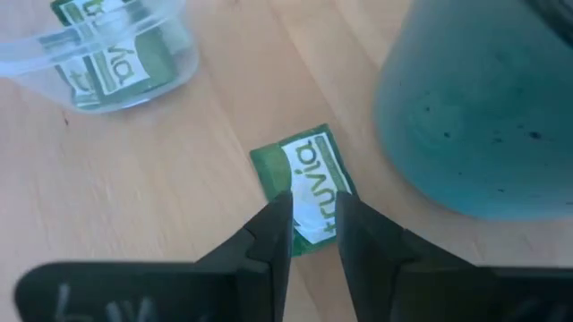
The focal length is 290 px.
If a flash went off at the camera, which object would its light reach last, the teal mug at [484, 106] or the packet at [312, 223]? the packet
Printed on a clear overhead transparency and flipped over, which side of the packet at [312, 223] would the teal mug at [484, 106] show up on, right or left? left
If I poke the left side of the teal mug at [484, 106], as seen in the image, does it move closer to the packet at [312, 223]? no
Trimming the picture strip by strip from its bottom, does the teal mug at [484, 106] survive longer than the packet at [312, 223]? yes
